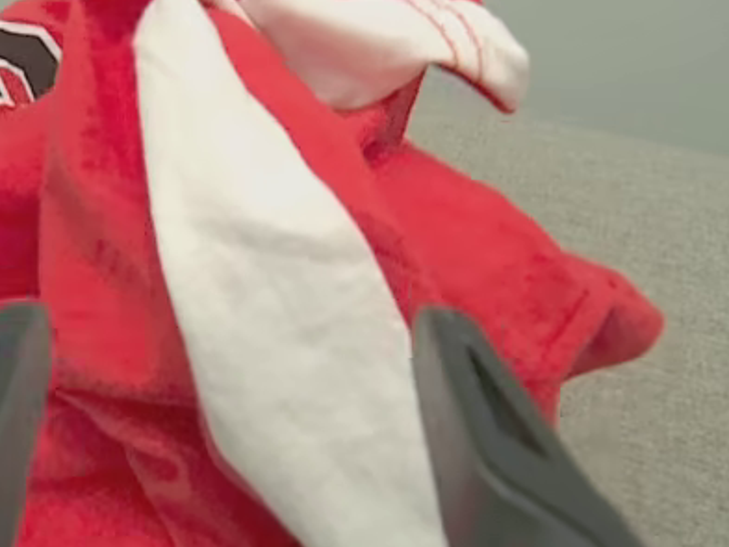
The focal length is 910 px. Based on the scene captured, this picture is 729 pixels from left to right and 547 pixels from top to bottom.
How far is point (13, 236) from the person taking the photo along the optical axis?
18.2 cm

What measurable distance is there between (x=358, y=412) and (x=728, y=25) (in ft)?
2.007

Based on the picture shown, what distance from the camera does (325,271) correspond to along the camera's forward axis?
0.455 ft

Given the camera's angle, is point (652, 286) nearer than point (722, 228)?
Yes

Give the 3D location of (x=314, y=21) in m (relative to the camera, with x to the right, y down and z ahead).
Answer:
(-0.010, -0.050, 0.181)

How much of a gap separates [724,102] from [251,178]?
623mm

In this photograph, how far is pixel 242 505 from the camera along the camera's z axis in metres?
0.162

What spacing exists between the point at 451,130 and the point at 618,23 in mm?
324

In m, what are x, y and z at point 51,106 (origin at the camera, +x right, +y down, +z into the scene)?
(-0.067, -0.036, 0.185)

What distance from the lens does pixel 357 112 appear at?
0.186 metres

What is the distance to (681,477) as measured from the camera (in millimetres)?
253

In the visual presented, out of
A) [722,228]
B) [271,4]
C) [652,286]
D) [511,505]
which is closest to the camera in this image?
[511,505]

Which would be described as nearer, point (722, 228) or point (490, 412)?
point (490, 412)

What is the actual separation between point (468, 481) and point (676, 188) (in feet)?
1.068

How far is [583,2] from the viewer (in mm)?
682

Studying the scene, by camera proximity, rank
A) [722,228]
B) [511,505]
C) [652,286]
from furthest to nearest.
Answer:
[722,228] → [652,286] → [511,505]

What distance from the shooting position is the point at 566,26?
693mm

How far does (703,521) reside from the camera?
241 mm

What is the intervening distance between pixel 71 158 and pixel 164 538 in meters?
0.075

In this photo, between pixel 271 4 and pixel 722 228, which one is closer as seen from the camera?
pixel 271 4

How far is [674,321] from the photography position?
30.7 centimetres

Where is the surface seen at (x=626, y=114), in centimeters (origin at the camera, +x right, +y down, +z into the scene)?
(19.0, -11.9, 71.6)

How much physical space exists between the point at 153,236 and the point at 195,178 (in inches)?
0.66
